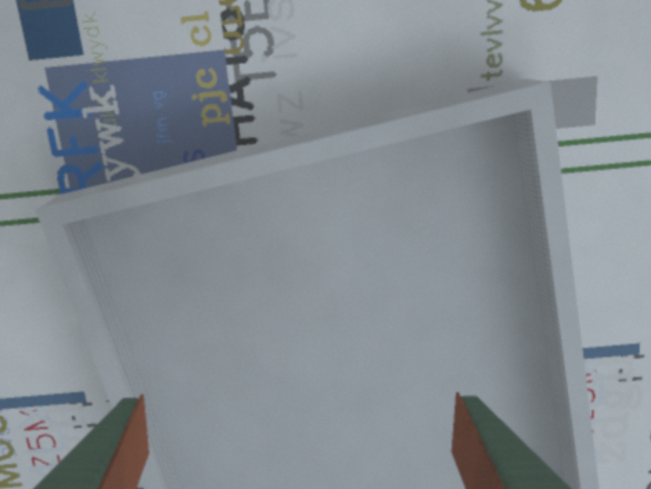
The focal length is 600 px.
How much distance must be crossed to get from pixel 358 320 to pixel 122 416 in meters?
0.084

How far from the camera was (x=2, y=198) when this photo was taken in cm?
17.8

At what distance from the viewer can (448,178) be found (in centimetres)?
18.0

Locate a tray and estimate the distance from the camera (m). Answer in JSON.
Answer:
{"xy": [337, 327], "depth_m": 0.194}

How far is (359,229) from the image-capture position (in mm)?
184

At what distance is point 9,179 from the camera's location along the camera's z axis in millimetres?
176

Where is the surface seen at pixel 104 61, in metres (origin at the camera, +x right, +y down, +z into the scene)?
(-0.063, -0.052, 0.167)

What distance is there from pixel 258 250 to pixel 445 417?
87 mm

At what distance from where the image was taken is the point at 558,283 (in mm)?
177

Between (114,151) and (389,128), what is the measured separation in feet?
0.269

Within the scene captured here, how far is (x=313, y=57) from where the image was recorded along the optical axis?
170mm

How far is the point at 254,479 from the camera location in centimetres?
21.1

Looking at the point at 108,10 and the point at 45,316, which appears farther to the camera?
the point at 45,316

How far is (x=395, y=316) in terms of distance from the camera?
19.4cm

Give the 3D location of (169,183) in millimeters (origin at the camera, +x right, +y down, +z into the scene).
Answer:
(-43, -17, 162)

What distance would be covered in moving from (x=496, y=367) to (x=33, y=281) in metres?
0.153
